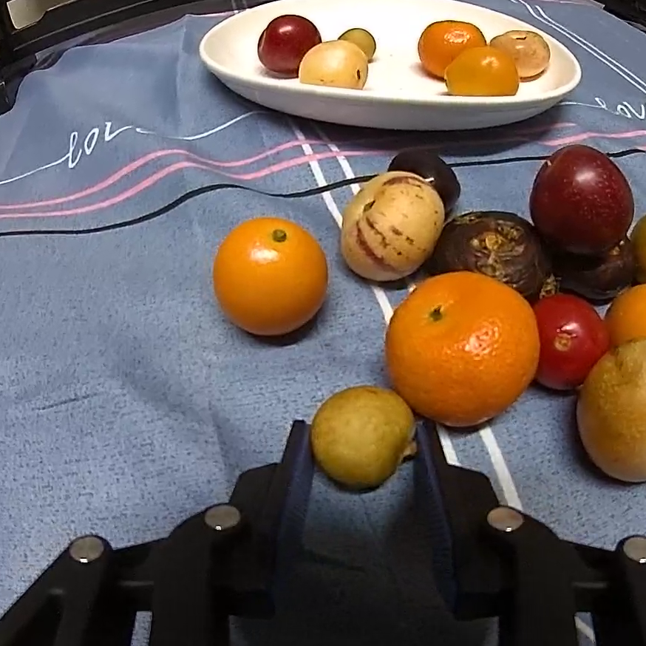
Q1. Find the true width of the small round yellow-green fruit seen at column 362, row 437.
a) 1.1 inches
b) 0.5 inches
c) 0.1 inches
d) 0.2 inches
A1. a)

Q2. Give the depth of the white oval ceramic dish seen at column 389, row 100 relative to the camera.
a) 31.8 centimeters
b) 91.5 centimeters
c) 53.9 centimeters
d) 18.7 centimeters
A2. d)

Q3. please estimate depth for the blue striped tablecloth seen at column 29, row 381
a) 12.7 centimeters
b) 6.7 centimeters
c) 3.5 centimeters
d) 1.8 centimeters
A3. a)

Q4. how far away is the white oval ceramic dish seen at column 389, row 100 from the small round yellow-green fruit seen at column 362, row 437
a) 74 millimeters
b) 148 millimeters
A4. b)

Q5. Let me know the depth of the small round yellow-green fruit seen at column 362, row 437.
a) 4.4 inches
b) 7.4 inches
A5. a)

